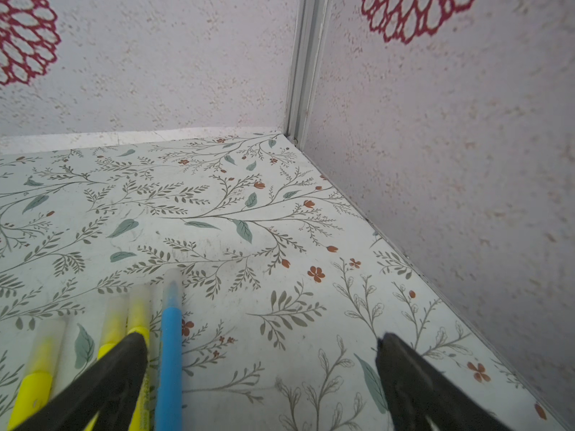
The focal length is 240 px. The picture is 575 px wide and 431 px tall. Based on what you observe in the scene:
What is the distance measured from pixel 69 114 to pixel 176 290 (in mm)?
378

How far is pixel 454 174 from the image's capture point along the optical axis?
0.280m

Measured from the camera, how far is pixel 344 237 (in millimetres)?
288

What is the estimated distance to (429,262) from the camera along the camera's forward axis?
1.057 ft

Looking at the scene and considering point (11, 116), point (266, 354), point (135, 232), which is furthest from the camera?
point (11, 116)

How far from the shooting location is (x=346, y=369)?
18.5 centimetres

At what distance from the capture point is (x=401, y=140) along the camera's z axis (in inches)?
12.92

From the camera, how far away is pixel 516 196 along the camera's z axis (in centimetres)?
23.7

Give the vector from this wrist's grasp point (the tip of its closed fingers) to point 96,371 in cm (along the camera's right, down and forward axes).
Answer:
(-4.7, -0.6, -2.9)

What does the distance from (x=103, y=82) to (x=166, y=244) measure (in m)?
0.307

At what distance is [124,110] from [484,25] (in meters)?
0.488

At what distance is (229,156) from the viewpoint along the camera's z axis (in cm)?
39.1

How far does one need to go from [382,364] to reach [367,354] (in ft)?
0.359

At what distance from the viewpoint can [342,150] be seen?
1.416 ft

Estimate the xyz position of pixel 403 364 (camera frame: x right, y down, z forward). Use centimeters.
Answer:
(3.8, 4.6, 8.5)

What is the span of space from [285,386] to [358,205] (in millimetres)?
302

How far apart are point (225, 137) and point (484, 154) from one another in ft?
1.214

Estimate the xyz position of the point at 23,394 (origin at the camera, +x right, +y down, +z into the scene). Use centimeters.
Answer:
(-15.6, 9.9, 12.8)

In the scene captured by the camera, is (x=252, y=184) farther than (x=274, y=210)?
Yes

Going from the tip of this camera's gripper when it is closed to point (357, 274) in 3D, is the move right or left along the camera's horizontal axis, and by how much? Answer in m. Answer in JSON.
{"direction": "right", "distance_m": 0.078}

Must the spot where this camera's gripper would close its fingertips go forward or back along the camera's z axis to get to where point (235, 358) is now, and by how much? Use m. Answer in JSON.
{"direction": "forward", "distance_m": 0.080}

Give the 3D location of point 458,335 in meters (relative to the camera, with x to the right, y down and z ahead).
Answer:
(0.141, 0.094, 0.221)

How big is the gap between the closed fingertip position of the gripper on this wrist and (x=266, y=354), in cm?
9.9

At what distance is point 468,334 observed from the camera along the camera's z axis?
0.732 feet

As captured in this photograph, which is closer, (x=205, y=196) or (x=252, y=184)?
(x=205, y=196)

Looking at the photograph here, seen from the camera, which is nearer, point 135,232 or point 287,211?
point 135,232

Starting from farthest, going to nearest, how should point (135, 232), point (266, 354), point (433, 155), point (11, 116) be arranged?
1. point (11, 116)
2. point (433, 155)
3. point (135, 232)
4. point (266, 354)
